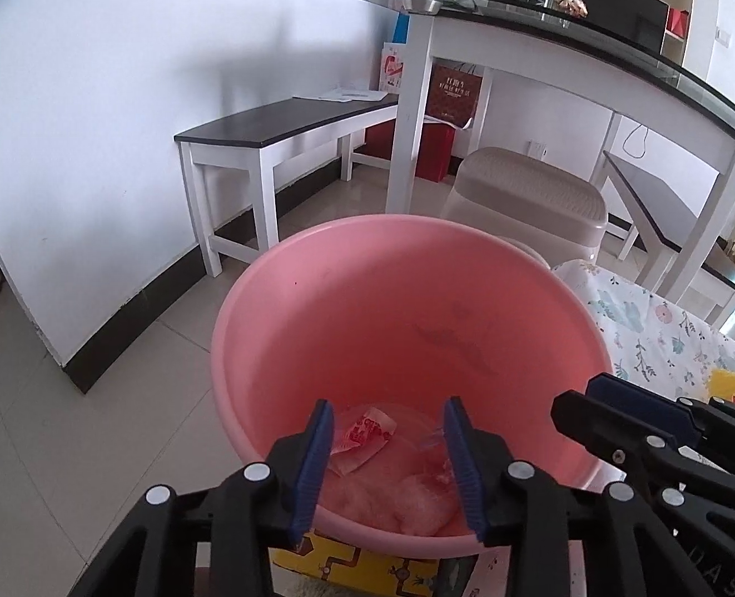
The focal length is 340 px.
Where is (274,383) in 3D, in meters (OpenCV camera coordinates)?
(-0.062, 0.055, 0.217)

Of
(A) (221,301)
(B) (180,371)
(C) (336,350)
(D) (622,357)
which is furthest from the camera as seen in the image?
(A) (221,301)

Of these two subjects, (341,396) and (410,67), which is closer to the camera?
(341,396)

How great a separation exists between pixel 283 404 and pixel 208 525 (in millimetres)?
172

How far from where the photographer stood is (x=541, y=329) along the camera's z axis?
21.8 centimetres

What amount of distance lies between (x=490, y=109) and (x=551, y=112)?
305mm

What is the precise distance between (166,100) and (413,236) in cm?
77.9

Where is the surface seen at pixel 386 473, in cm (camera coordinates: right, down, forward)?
(1.7, 17.4, 31.1)

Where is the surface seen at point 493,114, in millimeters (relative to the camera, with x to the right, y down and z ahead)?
(602, -919, 1435)

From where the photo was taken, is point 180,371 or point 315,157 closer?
point 180,371

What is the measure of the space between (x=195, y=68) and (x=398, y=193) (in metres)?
0.637

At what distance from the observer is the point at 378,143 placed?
156.7 centimetres

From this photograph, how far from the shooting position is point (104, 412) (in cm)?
61.0

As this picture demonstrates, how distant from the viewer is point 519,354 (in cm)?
24.3

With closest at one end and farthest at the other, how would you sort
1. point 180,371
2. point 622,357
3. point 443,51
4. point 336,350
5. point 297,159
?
1. point 622,357
2. point 336,350
3. point 443,51
4. point 180,371
5. point 297,159

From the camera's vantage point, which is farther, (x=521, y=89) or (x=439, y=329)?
(x=521, y=89)

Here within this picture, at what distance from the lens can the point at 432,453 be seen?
320mm

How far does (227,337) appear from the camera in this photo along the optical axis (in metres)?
0.160

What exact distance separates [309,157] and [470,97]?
76.1cm

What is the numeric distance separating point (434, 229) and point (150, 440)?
2.348 feet

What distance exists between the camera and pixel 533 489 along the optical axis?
0.062 meters

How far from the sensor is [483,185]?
483 mm

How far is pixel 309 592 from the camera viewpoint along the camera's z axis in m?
0.366
